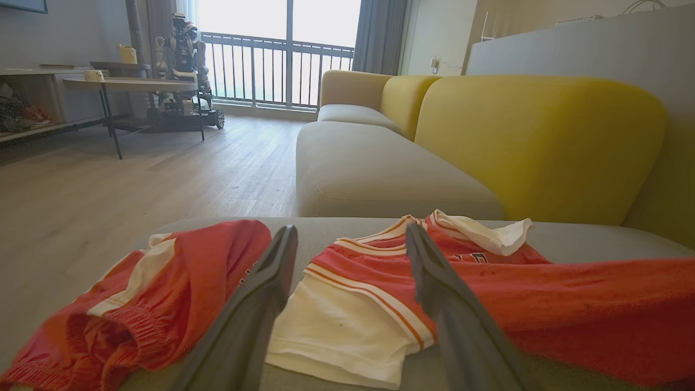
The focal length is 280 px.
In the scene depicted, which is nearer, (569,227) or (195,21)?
(569,227)

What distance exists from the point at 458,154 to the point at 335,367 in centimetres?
109.4

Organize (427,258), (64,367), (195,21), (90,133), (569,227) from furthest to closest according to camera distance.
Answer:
(195,21)
(90,133)
(569,227)
(64,367)
(427,258)

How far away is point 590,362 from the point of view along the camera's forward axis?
227mm

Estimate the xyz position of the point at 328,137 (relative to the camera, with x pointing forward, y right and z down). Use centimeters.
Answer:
(121.9, -8.1, -25.4)

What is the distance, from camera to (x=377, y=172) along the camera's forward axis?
0.825 metres

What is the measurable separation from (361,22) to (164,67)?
229.7cm

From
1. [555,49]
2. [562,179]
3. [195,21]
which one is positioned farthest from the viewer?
[195,21]

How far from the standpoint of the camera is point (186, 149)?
214.9 centimetres

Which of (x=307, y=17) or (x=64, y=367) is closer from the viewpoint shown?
(x=64, y=367)

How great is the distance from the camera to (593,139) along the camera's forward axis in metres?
0.658

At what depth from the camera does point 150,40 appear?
299.3 centimetres

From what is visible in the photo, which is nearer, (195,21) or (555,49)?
(555,49)

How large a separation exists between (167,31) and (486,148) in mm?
3742

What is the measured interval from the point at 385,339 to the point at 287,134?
2.951 m

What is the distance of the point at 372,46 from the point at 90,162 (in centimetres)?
318.7

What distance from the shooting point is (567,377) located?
227 millimetres

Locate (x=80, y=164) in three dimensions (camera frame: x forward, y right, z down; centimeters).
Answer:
(164.9, -164.7, -19.5)

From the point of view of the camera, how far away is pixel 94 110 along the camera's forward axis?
214.1 centimetres

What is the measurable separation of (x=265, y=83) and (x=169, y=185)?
2846 mm

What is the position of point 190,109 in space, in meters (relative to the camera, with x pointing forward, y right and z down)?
(2.713, -1.536, -0.846)

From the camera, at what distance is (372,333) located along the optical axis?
0.841 feet

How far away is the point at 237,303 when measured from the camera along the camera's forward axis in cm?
6.8
